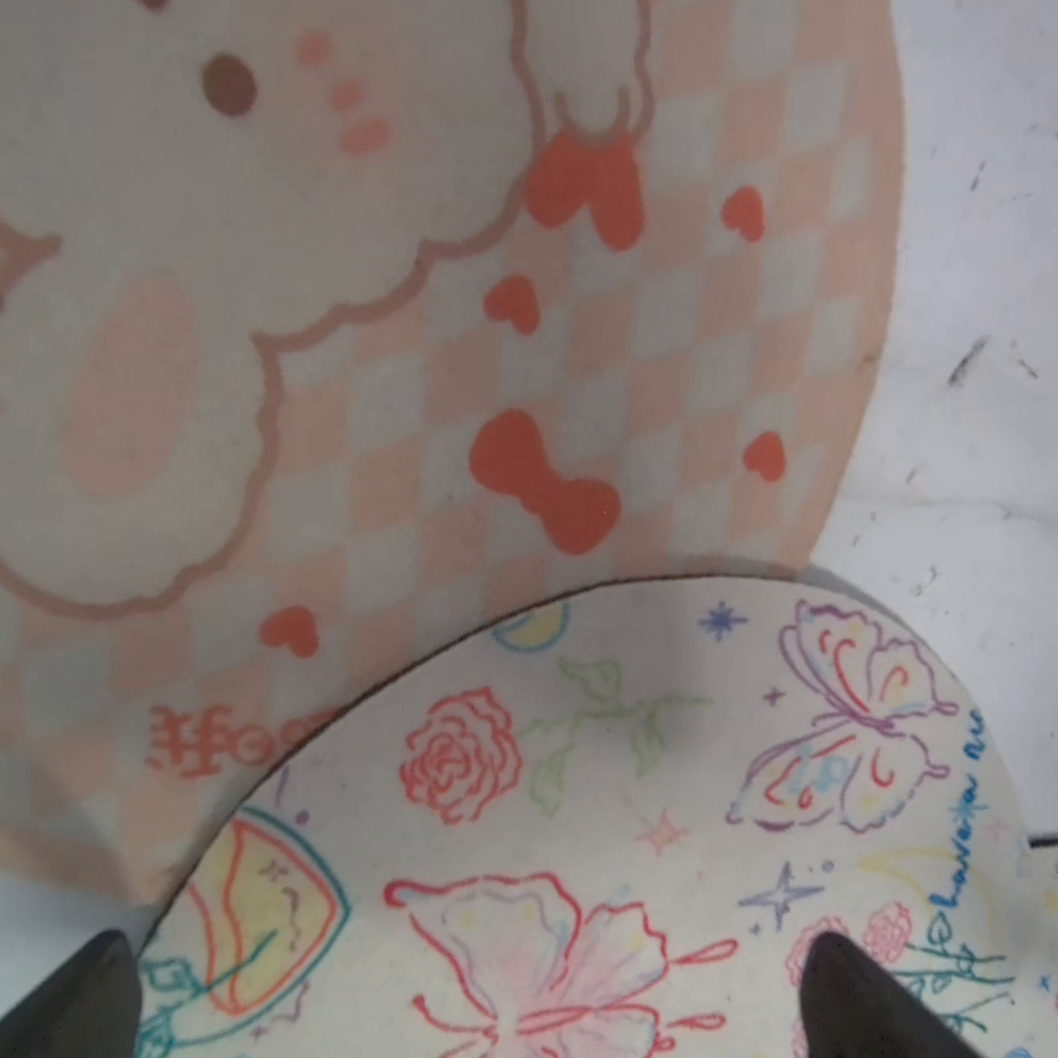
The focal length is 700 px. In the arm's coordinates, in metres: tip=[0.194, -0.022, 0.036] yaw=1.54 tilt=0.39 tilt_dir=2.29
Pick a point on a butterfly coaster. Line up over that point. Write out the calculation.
Butterfly coaster: pixel (526, 827)
Going straight down, the gripper lands at: (453, 890)
Offset right in the picture ~ 0.012 m
Offset up in the picture ~ 0.008 m
Picture right, in the arm's axes = (cos(yaw), sin(yaw)) = (cos(1.54), sin(1.54)) = (0.031, 1.000)
Picture up, in the arm's axes = (-sin(yaw), cos(yaw)) = (-1.000, 0.031)
Move = offset right * picture right + offset up * picture up = 0.012 * (0.031, 1.000) + 0.008 * (-1.000, 0.031) = (-0.008, 0.012) m
Goal = tip + move = (0.194, -0.022) + (-0.008, 0.012) = (0.186, -0.010) m
Length of the move = sqrt((-0.008)**2 + 0.012**2) = 0.014 m
Lined up before the move (within 0.02 m)? 0.014 < 0.02, so yes
